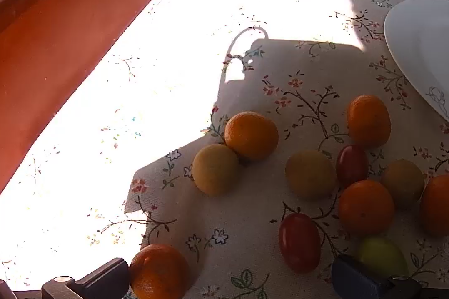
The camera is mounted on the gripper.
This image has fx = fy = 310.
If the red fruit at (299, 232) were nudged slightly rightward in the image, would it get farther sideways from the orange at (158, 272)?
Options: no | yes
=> yes
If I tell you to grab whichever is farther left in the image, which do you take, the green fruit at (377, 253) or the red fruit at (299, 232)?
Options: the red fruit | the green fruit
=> the red fruit
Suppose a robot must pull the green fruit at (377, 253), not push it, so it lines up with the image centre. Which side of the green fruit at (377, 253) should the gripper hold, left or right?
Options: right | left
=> left
